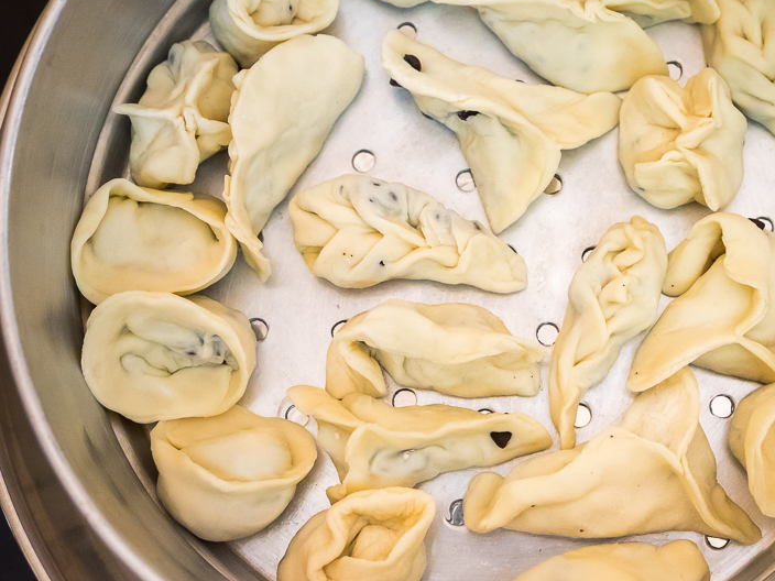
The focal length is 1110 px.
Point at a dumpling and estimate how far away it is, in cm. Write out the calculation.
Position in the image: (619, 479)
Opposite edges: (465, 507), (713, 463)
Size in pixels = sqrt((713 - 465)^2 + (507 - 463)^2) = 252 px
True size: about 7.7 cm
Distance = focal length * true size / size in pixels = 1110 * 7.7 / 252 = 33.9 cm
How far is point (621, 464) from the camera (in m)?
0.335
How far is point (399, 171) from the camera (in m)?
0.380
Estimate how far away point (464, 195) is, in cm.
37.8
